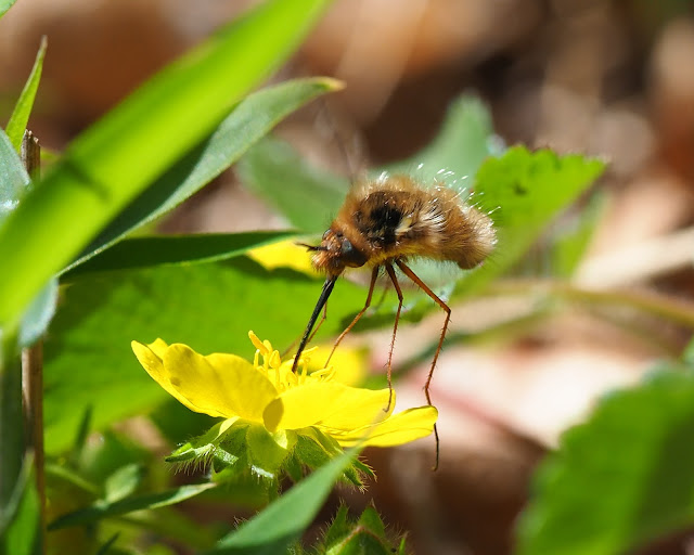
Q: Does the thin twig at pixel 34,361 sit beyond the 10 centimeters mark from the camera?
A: no
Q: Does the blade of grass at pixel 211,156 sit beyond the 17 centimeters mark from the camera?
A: no
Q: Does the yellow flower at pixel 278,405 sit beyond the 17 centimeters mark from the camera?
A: no
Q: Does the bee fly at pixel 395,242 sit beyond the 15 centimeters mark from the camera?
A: no
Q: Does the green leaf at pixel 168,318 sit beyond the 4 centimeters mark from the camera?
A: yes
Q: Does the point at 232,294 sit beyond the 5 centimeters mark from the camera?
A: yes
